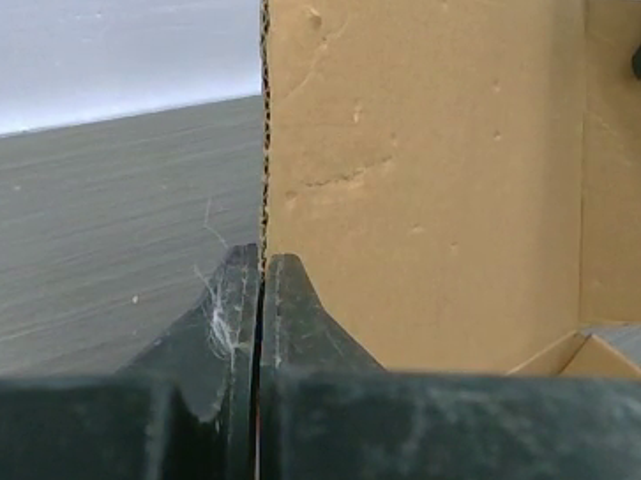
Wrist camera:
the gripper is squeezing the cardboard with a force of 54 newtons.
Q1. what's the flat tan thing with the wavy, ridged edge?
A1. it's a piece of corrugated cardboard, seemingly part of a box.

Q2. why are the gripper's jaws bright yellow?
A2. they aren't yellow, the jaws are a dark, blackish colour.

Q3. Please verify whether the lens is less than 300 millimetres from the cardboard panel at [440, 110]. (yes/no)
A3. Yes

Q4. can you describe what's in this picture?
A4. a dark gripper's jaws are closed on the edge of a brown cardboard panel, with a grey streaky surface and a pale area behind it on the left.

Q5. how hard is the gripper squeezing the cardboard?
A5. 54 newtons

